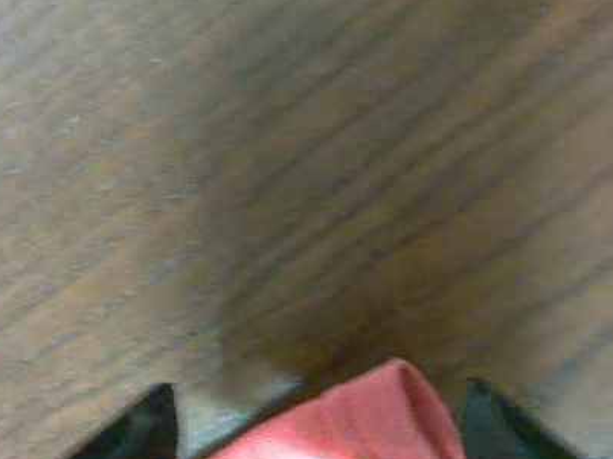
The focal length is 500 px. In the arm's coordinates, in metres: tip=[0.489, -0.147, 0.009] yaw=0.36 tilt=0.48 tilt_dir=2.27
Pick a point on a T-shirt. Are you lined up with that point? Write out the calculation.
T-shirt: pixel (336, 441)
Where the gripper would land: (324, 404)
Offset right in the picture: about 0.003 m
Offset up in the picture: about -0.007 m
Picture right, in the arm's axes = (cos(yaw), sin(yaw)) = (cos(0.36), sin(0.36)) = (0.936, 0.352)
Picture up, in the arm's axes = (-sin(yaw), cos(yaw)) = (-0.352, 0.936)
Move = offset right * picture right + offset up * picture up = 0.003 * (0.936, 0.352) + (-0.007) * (-0.352, 0.936) = (0.005, -0.005) m
Goal = tip + move = (0.489, -0.147) + (0.005, -0.005) = (0.494, -0.152) m
Length of the move = sqrt(0.005^2 + (-0.005)^2) = 0.007 m
Lined up (within 0.02 m)? 0.007 < 0.02, so yes
